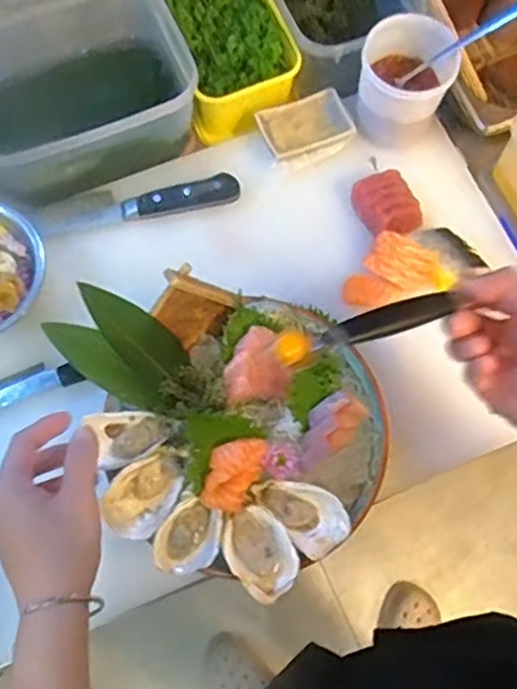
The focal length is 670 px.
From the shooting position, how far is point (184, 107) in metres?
0.678

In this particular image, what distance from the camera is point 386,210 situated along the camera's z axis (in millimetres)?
666

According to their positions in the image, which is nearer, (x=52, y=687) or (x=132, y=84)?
(x=52, y=687)

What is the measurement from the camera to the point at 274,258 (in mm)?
716

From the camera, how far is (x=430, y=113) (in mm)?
691

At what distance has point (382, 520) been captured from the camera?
60.27 inches

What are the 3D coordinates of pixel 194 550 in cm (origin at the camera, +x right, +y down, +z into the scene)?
(-4.9, 15.9, 50.6)

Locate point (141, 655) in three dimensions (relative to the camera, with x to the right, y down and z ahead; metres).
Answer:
(-0.243, 0.649, 1.353)

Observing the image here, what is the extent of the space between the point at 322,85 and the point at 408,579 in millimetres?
1048

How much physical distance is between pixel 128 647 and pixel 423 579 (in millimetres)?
634

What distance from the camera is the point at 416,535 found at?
1.547m

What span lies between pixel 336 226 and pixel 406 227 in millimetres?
72

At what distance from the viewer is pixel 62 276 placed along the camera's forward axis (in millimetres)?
652

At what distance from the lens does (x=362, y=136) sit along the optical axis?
2.365 ft

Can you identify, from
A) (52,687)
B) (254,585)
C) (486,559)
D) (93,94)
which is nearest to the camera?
(52,687)

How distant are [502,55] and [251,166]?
29.5 cm

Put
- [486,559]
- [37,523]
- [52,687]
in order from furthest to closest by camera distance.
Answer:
[486,559] → [37,523] → [52,687]

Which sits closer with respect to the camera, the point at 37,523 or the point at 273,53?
the point at 37,523

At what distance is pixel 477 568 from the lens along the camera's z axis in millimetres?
1502

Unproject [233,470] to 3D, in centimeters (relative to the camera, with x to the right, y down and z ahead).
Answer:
(-1.8, 9.3, 49.3)

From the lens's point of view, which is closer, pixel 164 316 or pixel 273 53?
pixel 164 316

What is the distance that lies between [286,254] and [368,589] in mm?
961

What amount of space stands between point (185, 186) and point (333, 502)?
0.349 m
